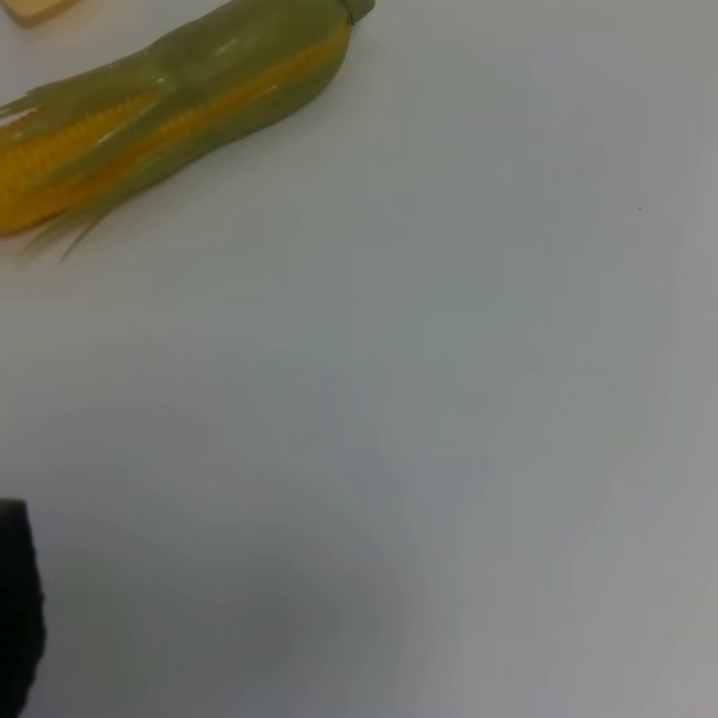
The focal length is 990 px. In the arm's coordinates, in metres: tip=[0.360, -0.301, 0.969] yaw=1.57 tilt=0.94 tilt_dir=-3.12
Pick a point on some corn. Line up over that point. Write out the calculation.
Corn: at (131, 110)
Spot straight below the gripper: below the image
Offset right in the image ~ -0.117 m
Offset up in the image ~ 0.243 m
Image right, in the arm's axes = (cos(yaw), sin(yaw)) = (cos(1.57), sin(1.57)) = (0.001, 1.000)
Image up, in the arm's axes = (-sin(yaw), cos(yaw)) = (-1.000, 0.001)
Move = offset right * image right + offset up * image up = -0.117 * (0.001, 1.000) + 0.243 * (-1.000, 0.001) = (-0.243, -0.117) m
Target = tip + move = (0.360, -0.301) + (-0.243, -0.117) = (0.117, -0.418) m
Distance to move = sqrt((-0.243)**2 + (-0.117)**2) = 0.270 m
Lined up to begin with (within 0.02 m)? 0.270 >= 0.02, so no
